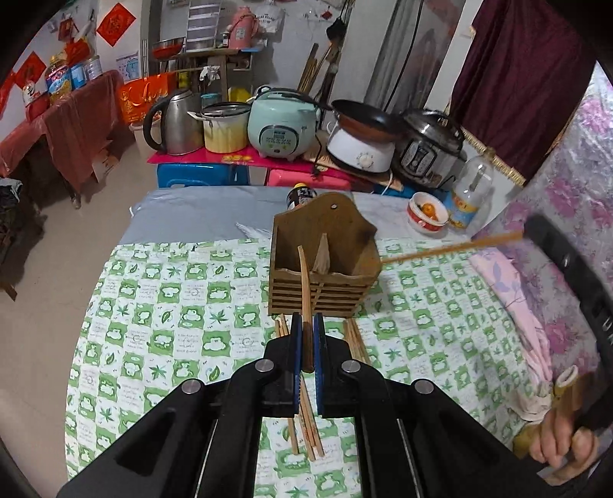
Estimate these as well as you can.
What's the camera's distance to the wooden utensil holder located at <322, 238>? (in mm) around 318 millimeters
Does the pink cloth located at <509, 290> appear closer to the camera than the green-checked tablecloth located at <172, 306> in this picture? no
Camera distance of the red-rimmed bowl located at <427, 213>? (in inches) around 23.0 inches
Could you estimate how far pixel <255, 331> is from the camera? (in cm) around 34.4 centimeters
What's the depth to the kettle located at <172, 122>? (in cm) around 55.9 centimeters
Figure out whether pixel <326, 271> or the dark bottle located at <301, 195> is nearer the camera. pixel <326, 271>
